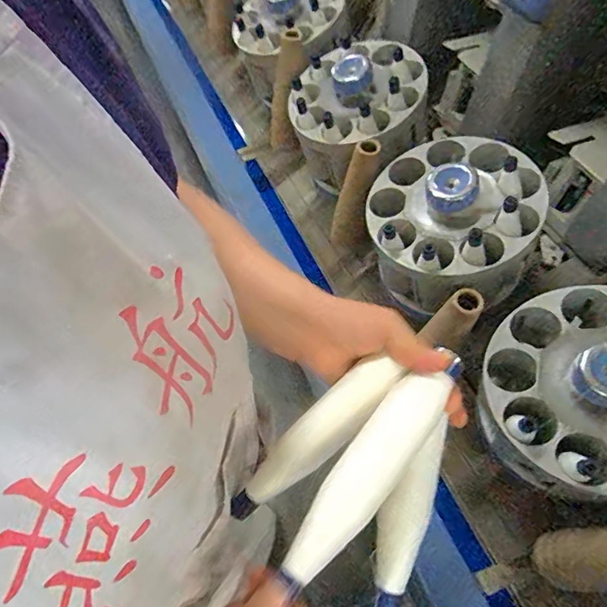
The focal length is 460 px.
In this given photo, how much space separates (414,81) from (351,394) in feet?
2.364

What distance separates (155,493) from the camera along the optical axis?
0.200 metres

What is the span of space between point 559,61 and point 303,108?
438mm

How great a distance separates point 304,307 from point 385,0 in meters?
1.106

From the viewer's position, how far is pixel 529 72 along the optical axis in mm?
884

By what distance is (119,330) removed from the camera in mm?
190

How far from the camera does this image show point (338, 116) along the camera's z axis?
87.0cm

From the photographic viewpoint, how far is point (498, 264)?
26.92 inches

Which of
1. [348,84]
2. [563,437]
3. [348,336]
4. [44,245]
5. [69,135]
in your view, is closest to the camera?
[44,245]

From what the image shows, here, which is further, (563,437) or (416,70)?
(416,70)

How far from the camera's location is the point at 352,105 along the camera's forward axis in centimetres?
87.6

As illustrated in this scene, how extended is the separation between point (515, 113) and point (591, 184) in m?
0.198

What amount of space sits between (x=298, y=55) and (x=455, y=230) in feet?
1.672

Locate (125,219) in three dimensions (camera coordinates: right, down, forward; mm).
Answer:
(-83, -38, 206)

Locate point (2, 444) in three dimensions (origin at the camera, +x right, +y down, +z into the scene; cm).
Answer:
(-10.3, 4.8, 14.6)

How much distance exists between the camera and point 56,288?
165 millimetres

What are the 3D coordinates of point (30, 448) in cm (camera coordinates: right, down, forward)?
(-9.7, 5.2, 15.3)

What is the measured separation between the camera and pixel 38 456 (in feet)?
0.510

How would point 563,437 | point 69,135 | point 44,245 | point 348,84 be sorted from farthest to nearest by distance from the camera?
point 348,84 → point 563,437 → point 69,135 → point 44,245

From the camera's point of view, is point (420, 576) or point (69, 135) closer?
point (69, 135)

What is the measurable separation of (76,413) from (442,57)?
1.087 metres

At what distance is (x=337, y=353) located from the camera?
0.349 m

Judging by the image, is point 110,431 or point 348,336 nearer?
point 110,431
